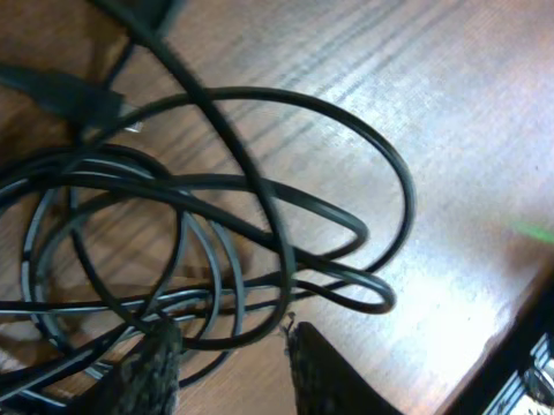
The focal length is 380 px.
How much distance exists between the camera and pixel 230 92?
0.471 feet

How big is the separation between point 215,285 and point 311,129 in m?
0.082

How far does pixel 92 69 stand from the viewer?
0.380ft

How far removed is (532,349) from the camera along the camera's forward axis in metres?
0.369

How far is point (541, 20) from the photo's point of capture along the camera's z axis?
24.9 cm

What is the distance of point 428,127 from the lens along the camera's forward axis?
21.7 centimetres

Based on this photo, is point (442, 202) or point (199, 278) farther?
point (442, 202)

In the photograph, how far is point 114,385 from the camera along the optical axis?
2.34 inches

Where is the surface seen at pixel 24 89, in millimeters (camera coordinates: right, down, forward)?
(-75, -35, 104)

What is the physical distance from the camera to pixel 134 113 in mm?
124

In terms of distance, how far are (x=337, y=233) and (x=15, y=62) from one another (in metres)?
0.157

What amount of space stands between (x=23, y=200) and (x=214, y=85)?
0.254 ft

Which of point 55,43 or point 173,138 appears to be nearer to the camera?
point 55,43

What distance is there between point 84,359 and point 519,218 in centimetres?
32.4

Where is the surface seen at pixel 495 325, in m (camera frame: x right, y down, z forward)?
(0.196, 0.107, 0.354)

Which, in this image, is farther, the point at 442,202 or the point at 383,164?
the point at 442,202

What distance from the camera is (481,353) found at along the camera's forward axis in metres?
0.355

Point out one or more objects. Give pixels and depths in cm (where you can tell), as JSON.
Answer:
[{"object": "cables", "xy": [270, 231]}, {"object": "table", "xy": [484, 127], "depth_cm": 24.8}]
